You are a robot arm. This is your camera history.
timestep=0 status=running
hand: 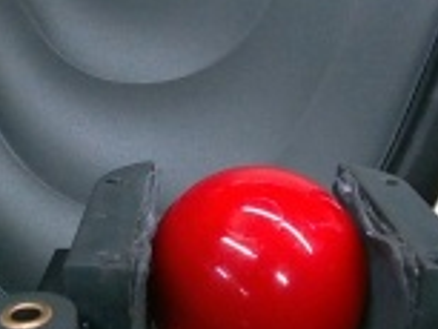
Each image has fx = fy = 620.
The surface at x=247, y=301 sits 81 mm from the camera.
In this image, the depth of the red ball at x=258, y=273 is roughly 82 mm.
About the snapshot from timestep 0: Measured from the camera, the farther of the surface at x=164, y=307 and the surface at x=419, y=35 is the surface at x=419, y=35.
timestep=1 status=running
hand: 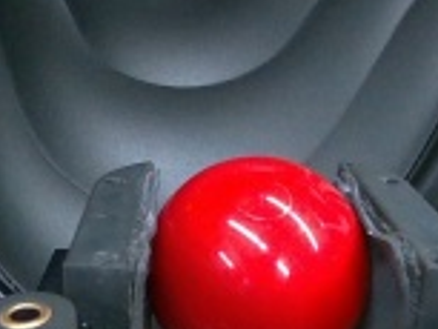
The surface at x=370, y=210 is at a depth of 92 mm.
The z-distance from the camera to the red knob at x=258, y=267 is 81 mm.
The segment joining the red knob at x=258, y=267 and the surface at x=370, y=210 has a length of 21 mm.
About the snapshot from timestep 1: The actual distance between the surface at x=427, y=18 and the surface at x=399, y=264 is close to 89 mm.
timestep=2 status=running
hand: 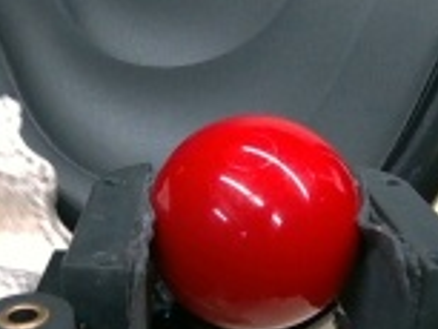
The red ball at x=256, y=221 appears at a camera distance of 83 mm.
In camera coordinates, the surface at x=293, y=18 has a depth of 145 mm.
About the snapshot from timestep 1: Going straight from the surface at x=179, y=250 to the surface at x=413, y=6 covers 97 mm.
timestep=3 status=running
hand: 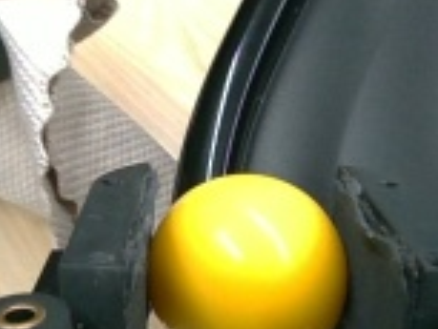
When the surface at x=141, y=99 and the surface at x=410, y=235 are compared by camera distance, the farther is the surface at x=141, y=99.
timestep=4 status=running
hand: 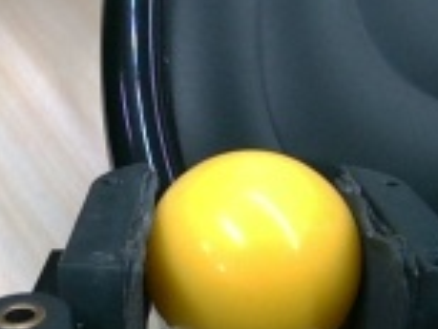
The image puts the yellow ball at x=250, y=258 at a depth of 86 mm.
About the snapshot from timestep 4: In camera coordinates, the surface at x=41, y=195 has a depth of 247 mm.
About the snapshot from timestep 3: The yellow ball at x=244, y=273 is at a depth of 88 mm.
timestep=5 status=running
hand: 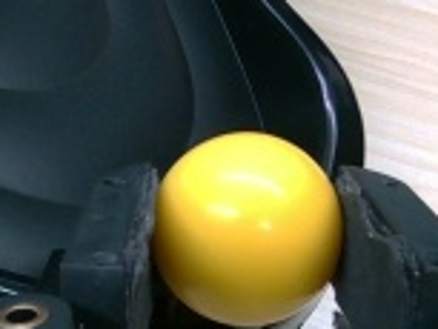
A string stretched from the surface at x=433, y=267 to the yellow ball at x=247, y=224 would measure 27 mm.
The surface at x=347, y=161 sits 151 mm from the camera.
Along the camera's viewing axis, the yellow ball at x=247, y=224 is 91 mm out.
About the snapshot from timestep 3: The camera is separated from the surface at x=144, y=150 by 206 mm.
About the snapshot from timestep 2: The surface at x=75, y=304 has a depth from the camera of 70 mm.
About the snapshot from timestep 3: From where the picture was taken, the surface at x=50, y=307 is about 70 mm away.
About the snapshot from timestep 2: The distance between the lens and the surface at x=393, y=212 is 85 mm.
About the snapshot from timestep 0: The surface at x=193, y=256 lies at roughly 84 mm from the camera.
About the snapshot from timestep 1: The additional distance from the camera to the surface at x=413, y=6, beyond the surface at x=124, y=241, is 73 mm.
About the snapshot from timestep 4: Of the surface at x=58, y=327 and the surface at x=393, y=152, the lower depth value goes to the surface at x=58, y=327.
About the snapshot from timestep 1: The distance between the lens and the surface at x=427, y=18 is 149 mm.
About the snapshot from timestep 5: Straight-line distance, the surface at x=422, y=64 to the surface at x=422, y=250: 273 mm.
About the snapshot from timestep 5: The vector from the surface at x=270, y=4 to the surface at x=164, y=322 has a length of 99 mm.
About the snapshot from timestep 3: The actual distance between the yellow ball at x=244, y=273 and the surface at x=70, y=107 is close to 126 mm.
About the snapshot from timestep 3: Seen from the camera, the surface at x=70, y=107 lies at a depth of 198 mm.
